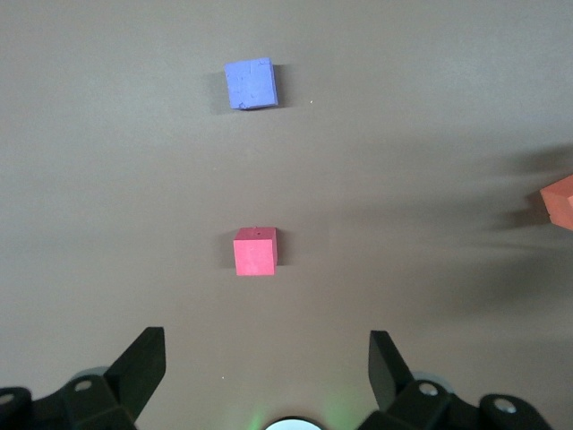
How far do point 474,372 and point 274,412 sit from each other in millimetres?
394

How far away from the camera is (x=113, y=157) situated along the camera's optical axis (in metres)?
0.559

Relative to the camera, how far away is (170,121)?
53.9 centimetres

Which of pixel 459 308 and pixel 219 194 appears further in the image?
pixel 459 308

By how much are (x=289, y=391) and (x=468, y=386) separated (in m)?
0.341

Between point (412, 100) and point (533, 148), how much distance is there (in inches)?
7.97

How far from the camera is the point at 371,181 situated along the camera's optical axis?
1.813 feet

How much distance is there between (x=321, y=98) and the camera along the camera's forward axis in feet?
1.707

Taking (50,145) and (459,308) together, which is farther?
(459,308)

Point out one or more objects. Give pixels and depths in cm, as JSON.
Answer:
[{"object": "pinkish-red cube", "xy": [254, 251], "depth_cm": 53.3}, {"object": "purple-blue cube", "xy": [250, 83], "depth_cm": 46.1}]

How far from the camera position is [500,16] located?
0.479m

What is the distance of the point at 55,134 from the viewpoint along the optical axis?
55.3 centimetres

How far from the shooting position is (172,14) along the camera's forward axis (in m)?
0.496

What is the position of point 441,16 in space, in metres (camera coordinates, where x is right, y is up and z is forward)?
(0.214, 0.284, 0.482)

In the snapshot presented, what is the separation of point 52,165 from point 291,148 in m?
0.395

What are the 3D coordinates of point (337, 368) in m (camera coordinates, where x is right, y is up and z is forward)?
(0.092, -0.284, 0.655)

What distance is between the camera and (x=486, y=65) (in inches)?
19.59

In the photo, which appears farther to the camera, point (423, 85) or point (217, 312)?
point (217, 312)
